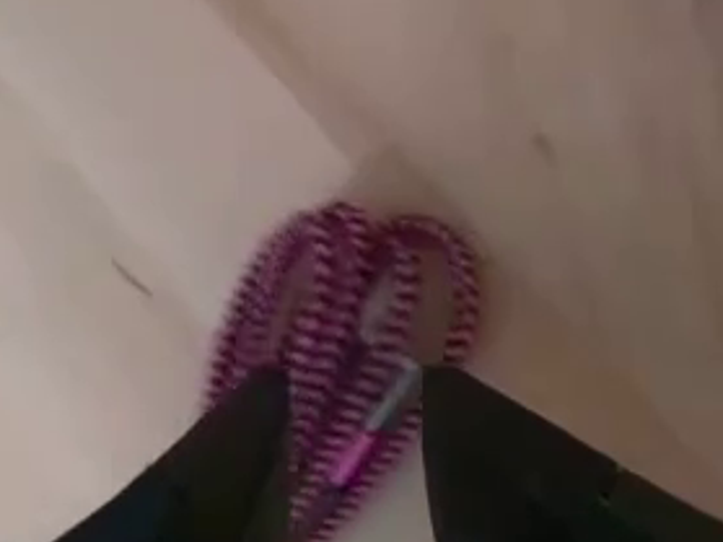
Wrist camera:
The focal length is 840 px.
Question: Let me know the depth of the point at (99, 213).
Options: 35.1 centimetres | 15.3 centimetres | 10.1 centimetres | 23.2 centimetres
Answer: 15.3 centimetres

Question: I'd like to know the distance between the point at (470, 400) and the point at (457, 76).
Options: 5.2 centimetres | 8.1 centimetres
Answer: 5.2 centimetres

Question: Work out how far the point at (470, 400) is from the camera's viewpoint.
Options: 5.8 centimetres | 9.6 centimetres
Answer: 9.6 centimetres

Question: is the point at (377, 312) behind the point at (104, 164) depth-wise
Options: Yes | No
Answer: No

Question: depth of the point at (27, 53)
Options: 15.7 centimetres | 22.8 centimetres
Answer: 15.7 centimetres

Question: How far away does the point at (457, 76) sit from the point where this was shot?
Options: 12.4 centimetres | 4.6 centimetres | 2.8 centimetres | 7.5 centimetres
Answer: 12.4 centimetres

